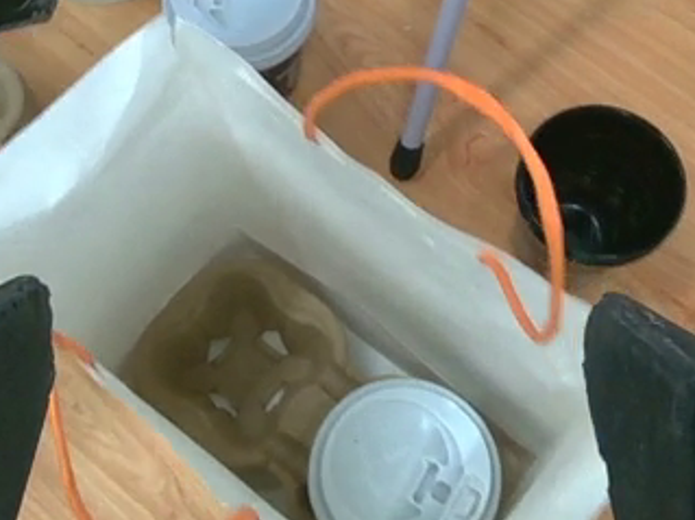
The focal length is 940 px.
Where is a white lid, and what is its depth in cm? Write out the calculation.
Pixel: (406, 455)
Edge pixels: (310, 478), (500, 478)
Size in pixels = 500 - 310 = 190 px
Actual size ~ 8.6 cm
Distance = focal length * actual size / size in pixels = 940 * 8.6 / 190 = 42.5 cm
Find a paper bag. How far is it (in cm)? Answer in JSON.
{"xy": [168, 172], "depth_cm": 39.5}
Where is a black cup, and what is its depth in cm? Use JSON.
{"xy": [611, 157], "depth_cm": 52.9}
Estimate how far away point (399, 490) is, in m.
0.427
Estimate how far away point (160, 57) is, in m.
0.346
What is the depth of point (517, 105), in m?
0.628
